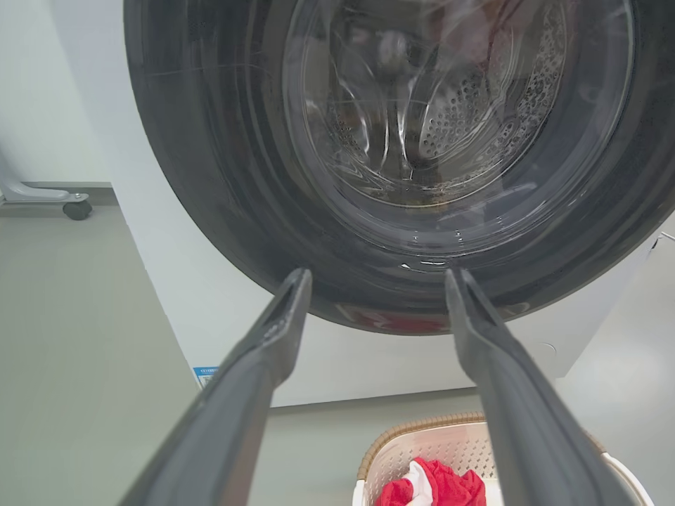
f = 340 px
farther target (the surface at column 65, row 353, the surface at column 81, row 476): The surface at column 65, row 353.
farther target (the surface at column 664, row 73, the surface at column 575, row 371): The surface at column 575, row 371.
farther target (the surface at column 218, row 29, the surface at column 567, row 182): The surface at column 567, row 182.
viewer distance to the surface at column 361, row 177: 0.356 metres.
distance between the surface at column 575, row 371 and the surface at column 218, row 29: 0.762 metres.
